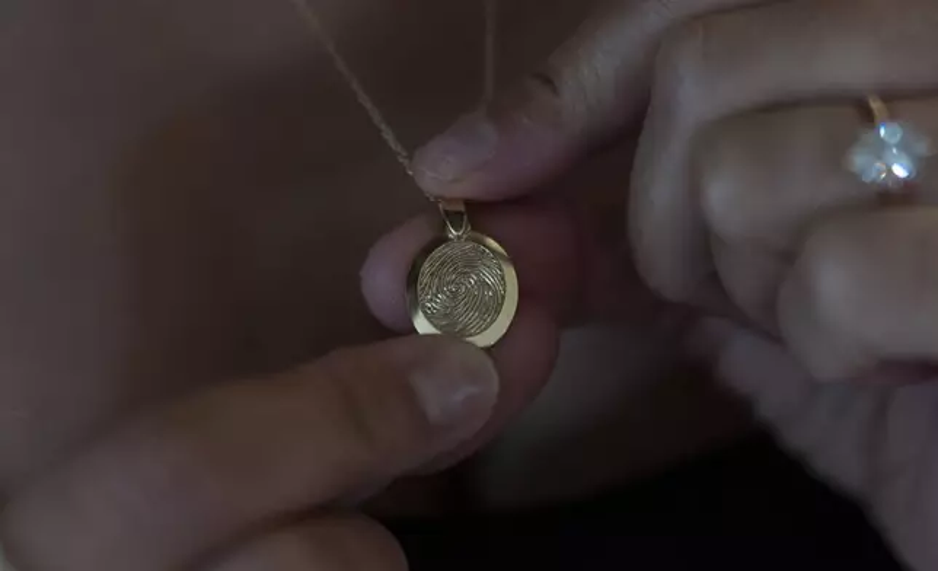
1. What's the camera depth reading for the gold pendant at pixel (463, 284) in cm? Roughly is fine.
26 centimetres
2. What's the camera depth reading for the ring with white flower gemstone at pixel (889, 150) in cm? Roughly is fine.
22 centimetres
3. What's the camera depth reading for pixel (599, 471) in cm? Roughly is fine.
32 centimetres
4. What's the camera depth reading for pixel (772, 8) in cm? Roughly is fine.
23 centimetres
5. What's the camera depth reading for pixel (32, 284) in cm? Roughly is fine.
26 centimetres
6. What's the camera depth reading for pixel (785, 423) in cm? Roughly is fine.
27 centimetres
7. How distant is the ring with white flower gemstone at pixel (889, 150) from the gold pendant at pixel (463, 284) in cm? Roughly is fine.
7 centimetres
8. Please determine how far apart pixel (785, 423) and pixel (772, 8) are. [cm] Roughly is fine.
7 centimetres
